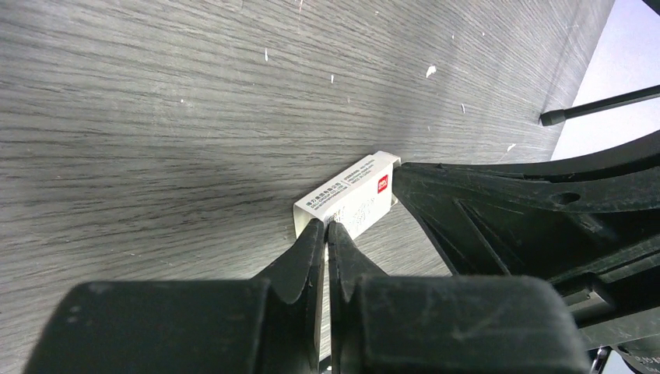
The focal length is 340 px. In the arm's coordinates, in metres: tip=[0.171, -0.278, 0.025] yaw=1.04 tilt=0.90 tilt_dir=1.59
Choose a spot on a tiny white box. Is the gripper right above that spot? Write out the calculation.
Tiny white box: pixel (353, 199)
Going straight down, the gripper lands at: (302, 218)
Gap right in the image ≈ 0.018 m
Gap up in the image ≈ 0.009 m
Image right, in the arm's axes = (cos(yaw), sin(yaw)) = (cos(1.04), sin(1.04)) = (0.506, 0.862)
Image up, in the arm's axes = (-sin(yaw), cos(yaw)) = (-0.862, 0.506)
Move = gap right · image right + gap up · image up = 0.018 · (0.506, 0.862) + 0.009 · (-0.862, 0.506) = (0.001, 0.020) m
New position = tip + move = (0.171, -0.278) + (0.001, 0.020) = (0.172, -0.258) m
Distance to move = √(0.001² + 0.020²) = 0.02002 m
Lined up (within 0.02 m)? 0.02002 ≥ 0.02, so no
